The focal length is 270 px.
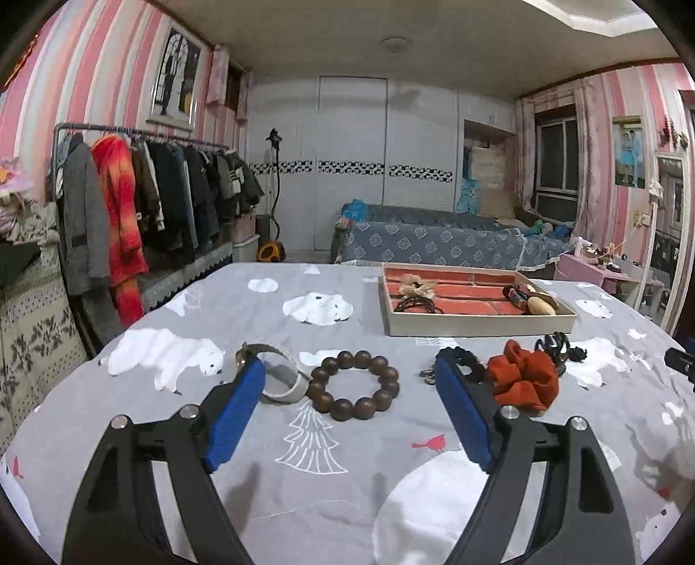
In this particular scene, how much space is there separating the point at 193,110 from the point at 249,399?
2.906 metres

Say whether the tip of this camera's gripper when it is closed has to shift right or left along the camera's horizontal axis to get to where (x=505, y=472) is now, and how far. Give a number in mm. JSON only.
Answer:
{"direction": "right", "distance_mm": 38}

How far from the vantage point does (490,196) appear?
3.357 m

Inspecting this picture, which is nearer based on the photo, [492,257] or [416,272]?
[416,272]

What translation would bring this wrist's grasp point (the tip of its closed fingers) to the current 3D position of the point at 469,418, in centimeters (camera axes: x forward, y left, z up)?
(-5.8, -4.0, -0.8)

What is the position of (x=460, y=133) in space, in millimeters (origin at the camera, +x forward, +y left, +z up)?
(3070, -1571, 2128)

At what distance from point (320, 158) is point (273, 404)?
11.751ft

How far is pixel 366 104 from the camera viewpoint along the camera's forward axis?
118.10 inches

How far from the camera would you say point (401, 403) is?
0.231m

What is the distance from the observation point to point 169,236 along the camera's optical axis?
1.426 m

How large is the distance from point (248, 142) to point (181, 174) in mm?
2292

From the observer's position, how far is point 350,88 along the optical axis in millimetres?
2908

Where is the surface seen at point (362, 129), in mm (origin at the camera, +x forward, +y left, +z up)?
(3138, -187, 2081)

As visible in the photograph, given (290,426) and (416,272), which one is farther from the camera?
(416,272)

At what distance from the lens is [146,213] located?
106.7 centimetres

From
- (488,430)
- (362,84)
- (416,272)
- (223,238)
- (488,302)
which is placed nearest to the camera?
(488,430)

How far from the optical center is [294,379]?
0.254 metres

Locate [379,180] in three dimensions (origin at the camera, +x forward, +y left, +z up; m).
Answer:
(3.389, -0.428, 1.406)

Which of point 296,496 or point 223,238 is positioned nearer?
point 296,496

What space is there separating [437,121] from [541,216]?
1.911m

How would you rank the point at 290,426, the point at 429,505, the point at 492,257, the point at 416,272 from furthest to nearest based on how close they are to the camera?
the point at 492,257
the point at 416,272
the point at 290,426
the point at 429,505

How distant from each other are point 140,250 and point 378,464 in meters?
1.322

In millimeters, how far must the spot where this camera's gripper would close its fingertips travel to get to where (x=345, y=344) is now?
202

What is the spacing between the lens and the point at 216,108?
2.284m

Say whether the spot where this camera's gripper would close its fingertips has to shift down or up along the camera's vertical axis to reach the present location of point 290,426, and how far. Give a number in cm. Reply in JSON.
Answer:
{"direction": "down", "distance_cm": 8.4}

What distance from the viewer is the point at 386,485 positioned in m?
0.148

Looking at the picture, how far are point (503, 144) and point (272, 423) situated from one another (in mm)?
4549
